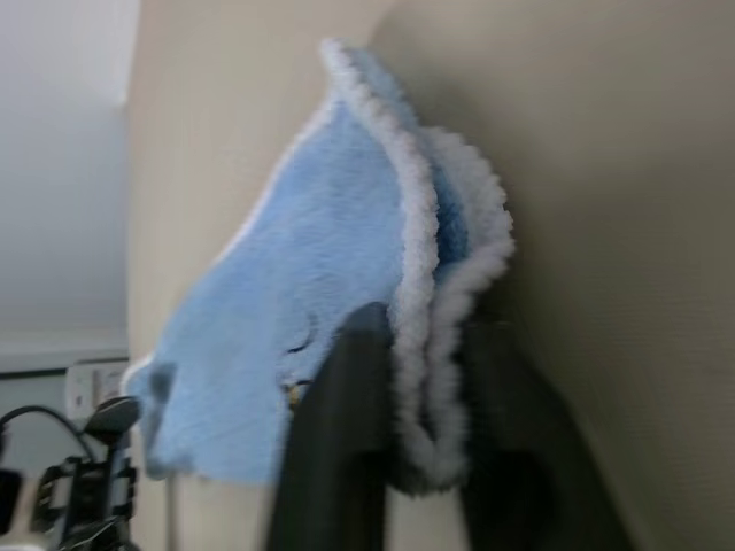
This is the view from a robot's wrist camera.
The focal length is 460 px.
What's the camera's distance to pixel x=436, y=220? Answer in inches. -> Around 3.3 inches
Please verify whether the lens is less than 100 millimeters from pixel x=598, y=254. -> Yes
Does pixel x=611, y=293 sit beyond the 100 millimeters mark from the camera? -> No
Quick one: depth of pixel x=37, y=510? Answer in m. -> Around 0.309 meters
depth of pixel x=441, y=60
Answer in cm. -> Around 10.4 centimeters
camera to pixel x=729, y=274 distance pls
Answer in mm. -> Around 62 millimeters
